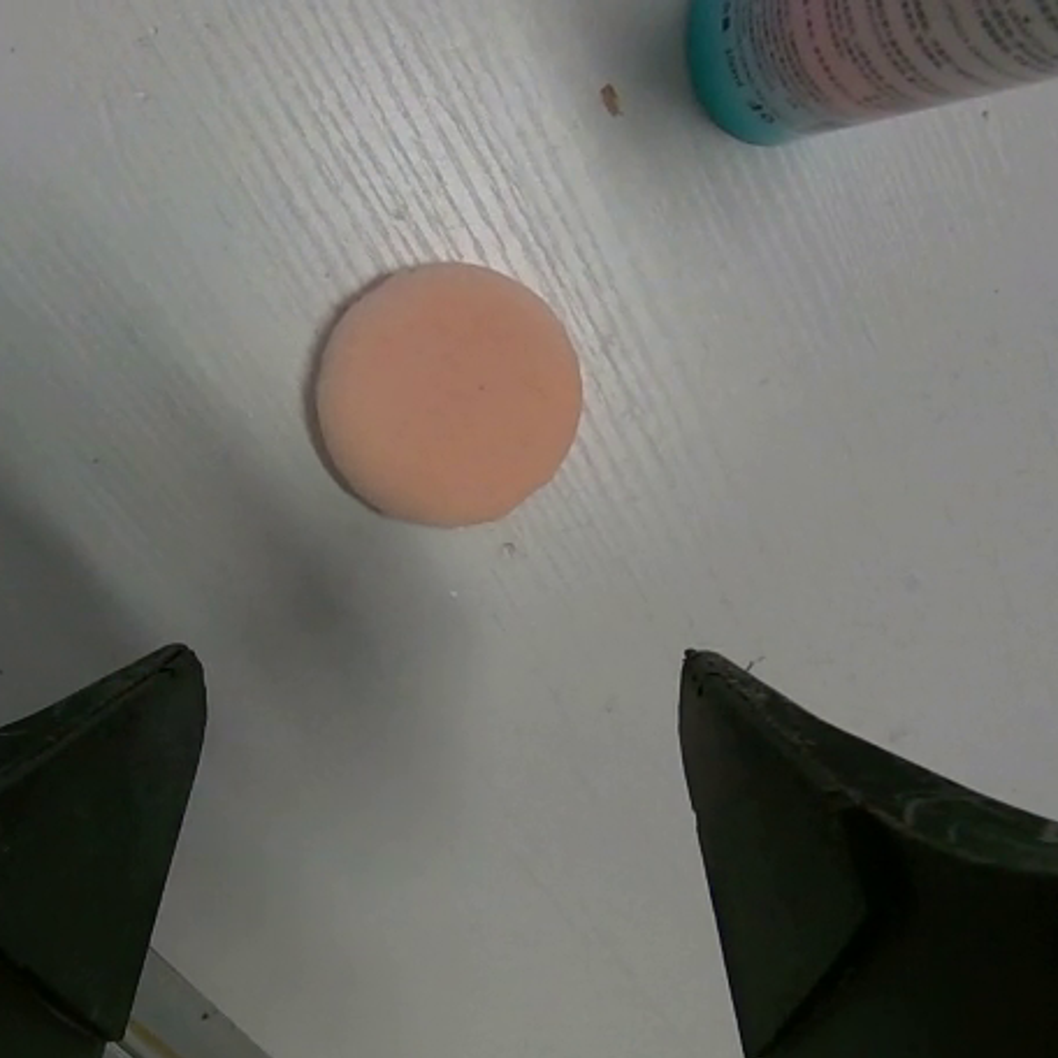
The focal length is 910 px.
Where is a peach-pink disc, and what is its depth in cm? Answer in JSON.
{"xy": [448, 393], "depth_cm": 20.1}
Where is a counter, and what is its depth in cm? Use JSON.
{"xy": [952, 488], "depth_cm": 25.6}
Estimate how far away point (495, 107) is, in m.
0.195
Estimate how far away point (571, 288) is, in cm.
21.1
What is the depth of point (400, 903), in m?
0.246
